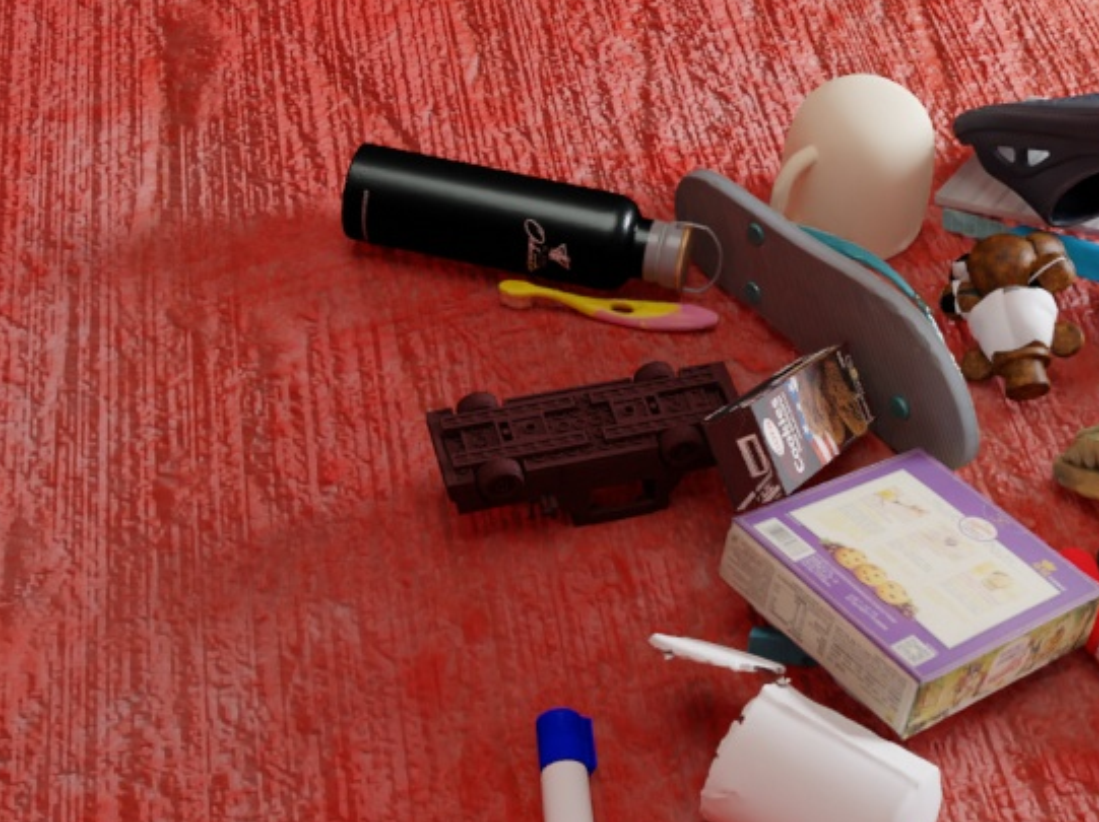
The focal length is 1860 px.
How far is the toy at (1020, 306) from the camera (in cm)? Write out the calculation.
Edges: (1013, 233), (1013, 400)
True size parallel to the image plane ≈ 10.3 cm
Size in pixels = 400 - 233 = 167 px
Distance = focal length · true size / size in pixels = 1860 · 10.3 / 167 = 114.7 cm
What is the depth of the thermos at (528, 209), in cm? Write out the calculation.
Edges: (343, 187), (718, 264)
True size parallel to the image plane ≈ 23.6 cm
Size in pixels = √((718 - 343)² + (264 - 187)²) = 383 px
Distance = focal length · true size / size in pixels = 1860 · 23.6 / 383 = 114.6 cm
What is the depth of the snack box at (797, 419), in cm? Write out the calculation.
Edges: (717, 468), (862, 389)
True size parallel to the image plane ≈ 9.1 cm
Size in pixels = √((862 - 717)² + (468 - 389)²) = 165 px
Distance = focal length · true size / size in pixels = 1860 · 9.1 / 165 = 102.6 cm
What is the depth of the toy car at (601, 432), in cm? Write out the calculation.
Edges: (433, 451), (737, 396)
True size parallel to the image plane ≈ 17.1 cm
Size in pixels = √((737 - 433)² + (451 - 396)²) = 309 px
Distance = focal length · true size / size in pixels = 1860 · 17.1 / 309 = 102.9 cm
